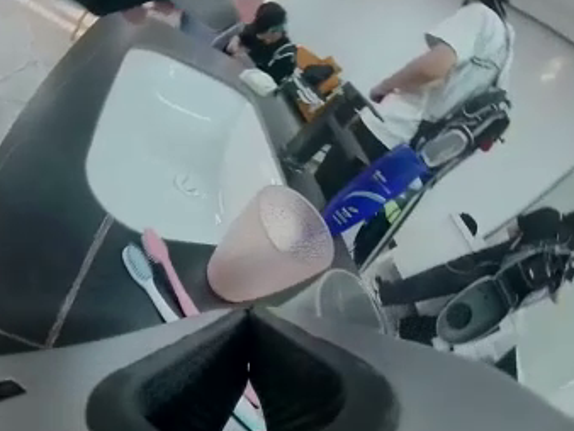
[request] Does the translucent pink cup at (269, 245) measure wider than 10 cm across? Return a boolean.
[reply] false
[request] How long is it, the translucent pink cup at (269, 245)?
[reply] Looks like 11.3 cm.
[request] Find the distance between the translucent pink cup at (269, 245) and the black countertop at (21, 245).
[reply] Around 18.2 cm.
